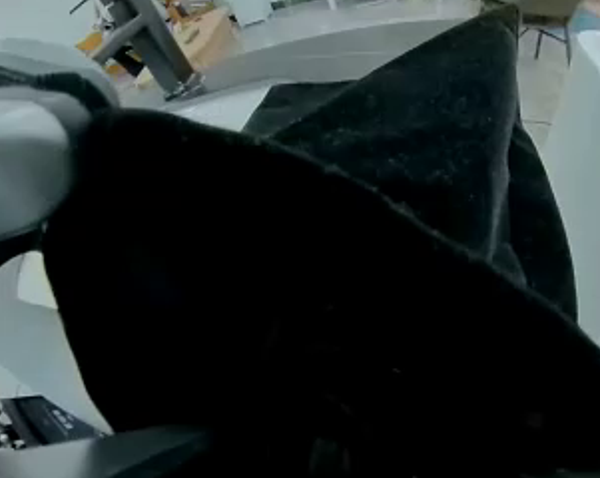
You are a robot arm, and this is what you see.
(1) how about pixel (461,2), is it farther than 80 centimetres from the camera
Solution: Yes.
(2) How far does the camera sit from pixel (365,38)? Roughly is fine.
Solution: About 33 centimetres.
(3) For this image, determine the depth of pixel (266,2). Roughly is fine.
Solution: About 281 centimetres.
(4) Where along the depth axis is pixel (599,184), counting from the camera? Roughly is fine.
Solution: About 47 centimetres.
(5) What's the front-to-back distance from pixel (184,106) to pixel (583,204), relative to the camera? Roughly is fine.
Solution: About 14 centimetres.
